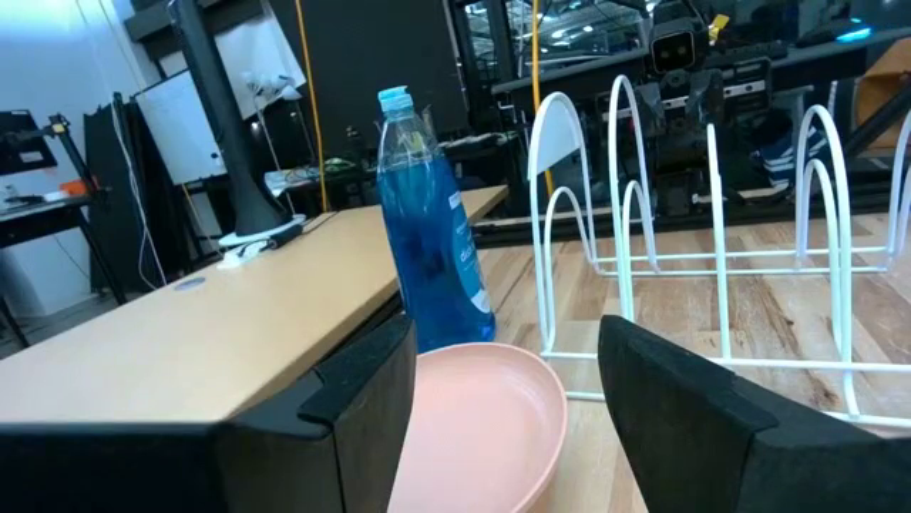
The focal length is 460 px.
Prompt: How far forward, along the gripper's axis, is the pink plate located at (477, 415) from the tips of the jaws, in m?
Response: 0.216

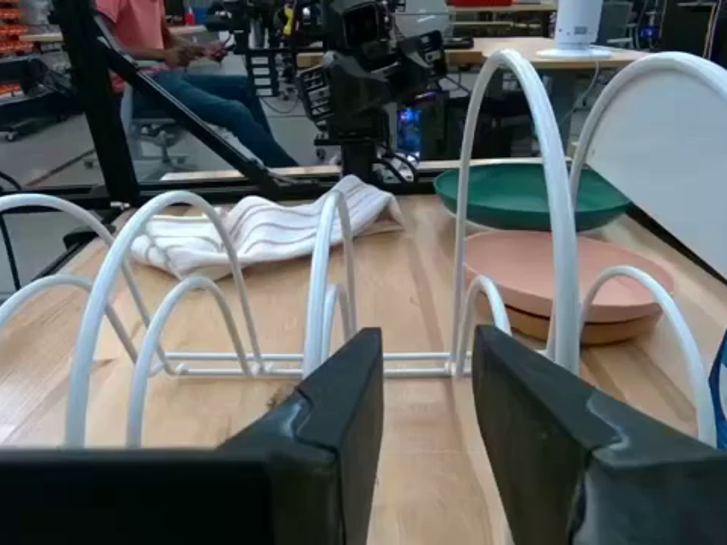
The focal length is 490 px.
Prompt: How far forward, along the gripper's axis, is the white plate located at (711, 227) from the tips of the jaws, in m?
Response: 0.058

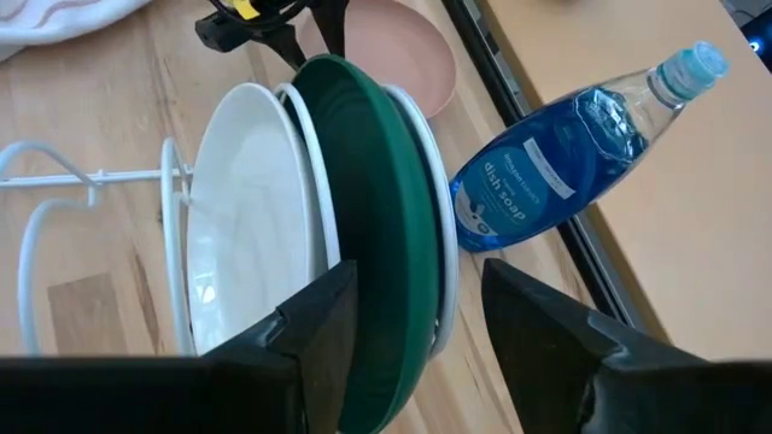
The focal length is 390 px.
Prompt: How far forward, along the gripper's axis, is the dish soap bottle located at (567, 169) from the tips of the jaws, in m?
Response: 0.205

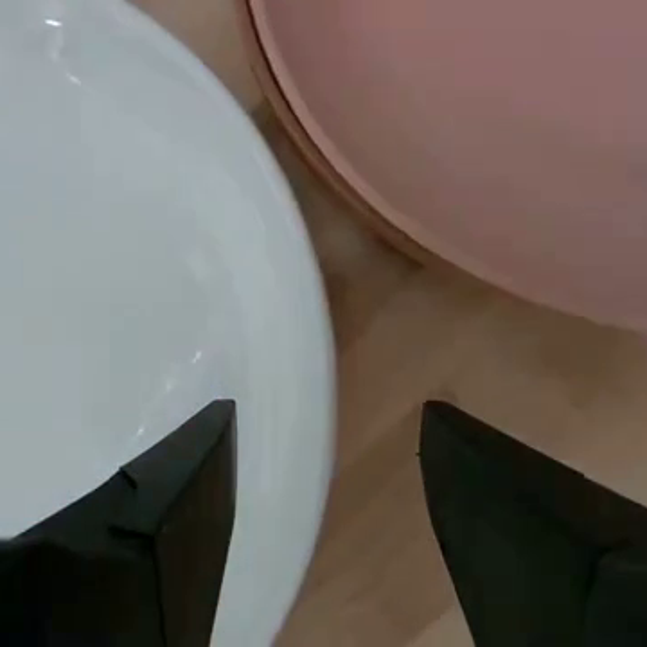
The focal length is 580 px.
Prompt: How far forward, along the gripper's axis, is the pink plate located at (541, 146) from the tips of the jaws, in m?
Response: 0.058

